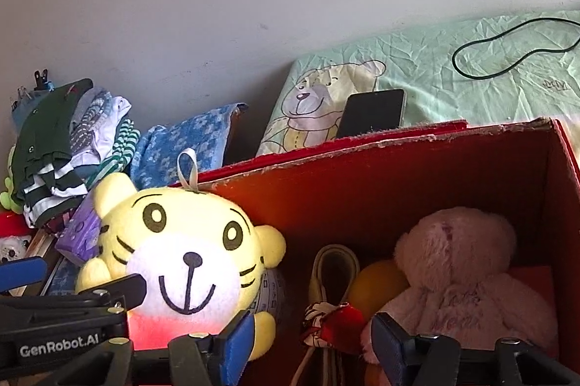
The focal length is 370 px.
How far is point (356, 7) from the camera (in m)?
0.495
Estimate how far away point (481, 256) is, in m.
0.175
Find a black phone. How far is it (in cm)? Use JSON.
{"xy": [372, 111], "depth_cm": 40.3}
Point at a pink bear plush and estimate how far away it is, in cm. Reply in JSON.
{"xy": [456, 273], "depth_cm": 17.7}
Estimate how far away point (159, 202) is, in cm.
21.7
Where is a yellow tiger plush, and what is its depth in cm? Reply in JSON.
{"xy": [185, 263], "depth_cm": 20.9}
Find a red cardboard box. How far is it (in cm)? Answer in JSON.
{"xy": [579, 224], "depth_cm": 13.2}
